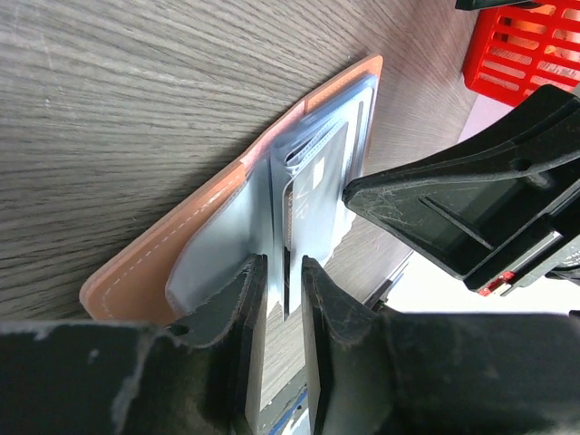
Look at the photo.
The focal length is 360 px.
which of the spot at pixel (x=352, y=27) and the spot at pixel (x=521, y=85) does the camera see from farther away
the spot at pixel (x=521, y=85)
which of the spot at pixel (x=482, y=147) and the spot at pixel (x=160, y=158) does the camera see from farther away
the spot at pixel (x=482, y=147)
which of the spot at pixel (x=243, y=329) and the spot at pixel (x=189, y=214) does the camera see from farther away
the spot at pixel (x=189, y=214)
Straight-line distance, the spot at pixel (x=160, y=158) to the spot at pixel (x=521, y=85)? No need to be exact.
0.40m
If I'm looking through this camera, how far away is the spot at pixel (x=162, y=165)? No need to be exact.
0.09m
